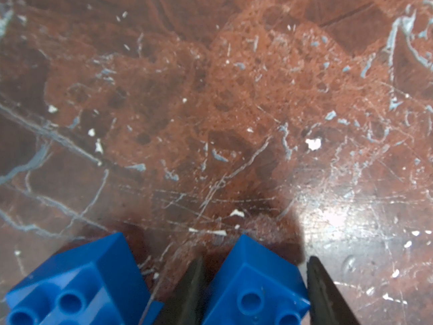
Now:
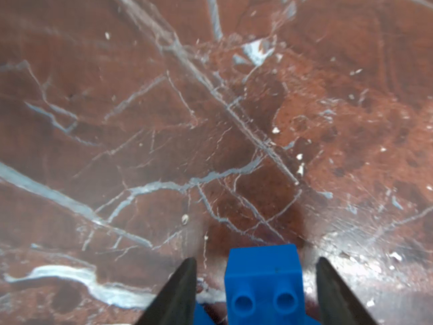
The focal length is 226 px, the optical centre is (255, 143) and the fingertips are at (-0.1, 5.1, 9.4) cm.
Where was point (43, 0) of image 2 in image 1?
out of view
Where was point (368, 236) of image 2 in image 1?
[201, 201]
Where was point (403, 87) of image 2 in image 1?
[183, 22]
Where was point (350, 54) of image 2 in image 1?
out of view
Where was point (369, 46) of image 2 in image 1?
out of view
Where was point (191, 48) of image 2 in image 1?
out of view
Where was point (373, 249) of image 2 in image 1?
[210, 213]
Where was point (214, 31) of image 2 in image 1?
out of view
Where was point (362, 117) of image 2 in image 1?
[148, 68]
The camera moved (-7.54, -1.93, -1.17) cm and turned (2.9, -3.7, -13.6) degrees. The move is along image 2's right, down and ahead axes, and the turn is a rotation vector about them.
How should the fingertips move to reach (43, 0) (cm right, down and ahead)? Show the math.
In image 1: out of view, so can't triangulate
Depth ≈ 9.8 cm
Right of the camera ≈ -9.2 cm
Down from the camera ≈ -5.8 cm
From the fingertips = (right, down, depth) - fingertips = (-9.2, -5.8, 9.8) - (-0.1, 5.1, 9.4) = (-9.1, -10.9, 0.4) cm
Between the fingers? no
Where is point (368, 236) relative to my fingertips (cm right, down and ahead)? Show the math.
In image 1: (201, 201)
Lens distortion: small
With the camera's turn undone = (201, 201) rotated by (-2.9, 3.7, 13.6) degrees = (202, 200)
Parallax in x = 202 - 368 = -166 px
Pixels from centre = 202 - 255 = -53 px
Depth = (focal length * move right - pixels from centre * move ahead) / parallax = (226 * (-7.54) - (-53) * (-1.17)) / (-166) = (-1704.04 - 62.01) / (-166) = -1766.05 / (-166) = 10.6 cm
Right of the camera ≈ 5.3 cm
Down from the camera ≈ 4.1 cm
From the fingertips = (right, down, depth) - fingertips = (5.3, 4.1, 10.6) - (-0.1, 5.1, 9.4) = (5.4, -1.0, 1.2) cm
Between the fingers? no
